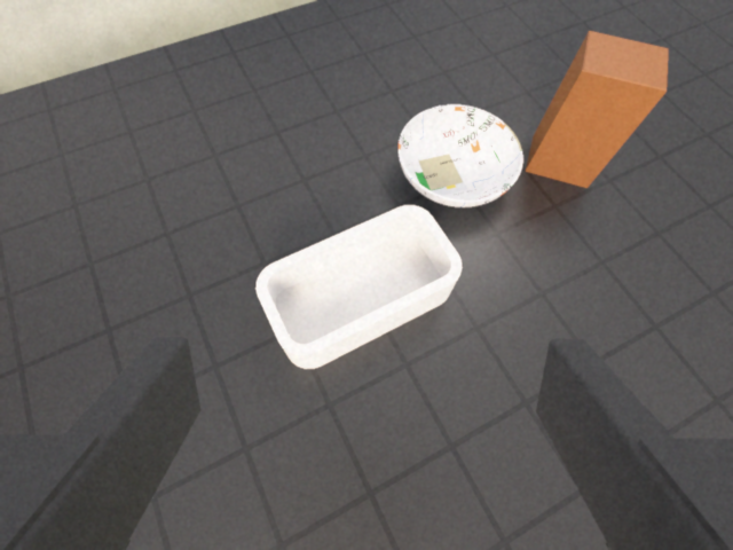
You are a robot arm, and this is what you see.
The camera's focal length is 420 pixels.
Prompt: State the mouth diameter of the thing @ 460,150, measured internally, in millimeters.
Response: 96 mm

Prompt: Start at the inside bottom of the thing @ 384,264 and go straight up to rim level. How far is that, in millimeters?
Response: 30 mm

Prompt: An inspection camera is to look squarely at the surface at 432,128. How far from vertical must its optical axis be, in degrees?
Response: 52°

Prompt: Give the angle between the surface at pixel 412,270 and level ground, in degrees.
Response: 0°

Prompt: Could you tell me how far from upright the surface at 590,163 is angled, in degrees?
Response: 0°

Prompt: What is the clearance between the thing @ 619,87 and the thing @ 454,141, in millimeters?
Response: 13 mm

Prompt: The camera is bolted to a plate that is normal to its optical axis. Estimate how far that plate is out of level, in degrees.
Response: 25°

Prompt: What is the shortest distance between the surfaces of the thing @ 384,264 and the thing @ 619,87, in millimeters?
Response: 115 mm

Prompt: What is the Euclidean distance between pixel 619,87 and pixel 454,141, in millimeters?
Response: 130 mm

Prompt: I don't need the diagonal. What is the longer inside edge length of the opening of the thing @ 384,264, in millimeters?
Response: 118 mm

